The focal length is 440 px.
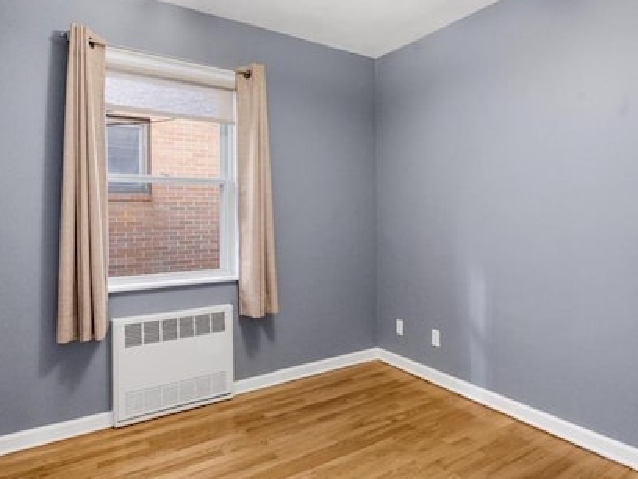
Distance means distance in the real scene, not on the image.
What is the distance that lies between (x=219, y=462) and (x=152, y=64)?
94.6 inches

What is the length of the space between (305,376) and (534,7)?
305cm

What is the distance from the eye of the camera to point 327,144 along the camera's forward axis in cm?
366

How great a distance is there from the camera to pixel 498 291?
299 cm

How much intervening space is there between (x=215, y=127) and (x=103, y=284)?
1.39 m

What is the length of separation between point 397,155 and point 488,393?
1.94 meters

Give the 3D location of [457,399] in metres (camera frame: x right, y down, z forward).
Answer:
(0.97, 1.11, 3.17)

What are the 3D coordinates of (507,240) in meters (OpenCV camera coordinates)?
(1.24, 0.00, 2.92)

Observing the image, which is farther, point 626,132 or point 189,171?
point 189,171

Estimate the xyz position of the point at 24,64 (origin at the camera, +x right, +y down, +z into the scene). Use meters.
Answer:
(-1.67, -0.99, 2.46)

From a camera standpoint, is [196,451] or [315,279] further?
[315,279]

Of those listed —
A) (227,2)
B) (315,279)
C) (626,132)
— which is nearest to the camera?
(626,132)

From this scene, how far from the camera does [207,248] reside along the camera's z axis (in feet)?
11.3

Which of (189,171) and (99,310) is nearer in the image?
(99,310)

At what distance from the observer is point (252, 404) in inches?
123

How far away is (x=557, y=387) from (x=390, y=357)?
1.47 m

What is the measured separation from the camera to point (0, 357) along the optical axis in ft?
8.14

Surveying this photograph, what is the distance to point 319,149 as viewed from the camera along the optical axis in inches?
142

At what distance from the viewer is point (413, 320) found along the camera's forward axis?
12.0 ft

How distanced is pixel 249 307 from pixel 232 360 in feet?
1.28

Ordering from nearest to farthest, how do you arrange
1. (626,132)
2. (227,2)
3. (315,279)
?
(626,132)
(227,2)
(315,279)

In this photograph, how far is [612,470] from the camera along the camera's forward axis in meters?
2.32

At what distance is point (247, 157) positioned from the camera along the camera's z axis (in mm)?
3158
